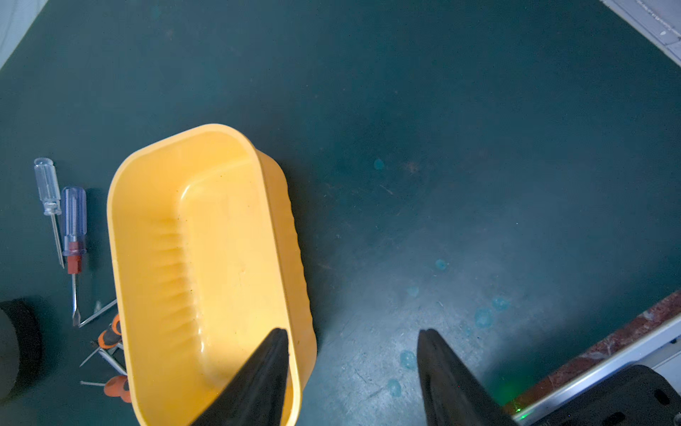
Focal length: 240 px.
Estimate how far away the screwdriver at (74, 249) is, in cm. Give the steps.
Physical size ≈ 17.8 cm
Endpoints: (73, 186), (76, 326)
Size in pixels = √((76 - 73)² + (326 - 186)²) = 140 px
Depth = focal length · physical size / size in pixels = 240 · 17.8 / 140 = 30.5 cm
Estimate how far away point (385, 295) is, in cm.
23.1
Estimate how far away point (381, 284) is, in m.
0.23
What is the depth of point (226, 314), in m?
0.27
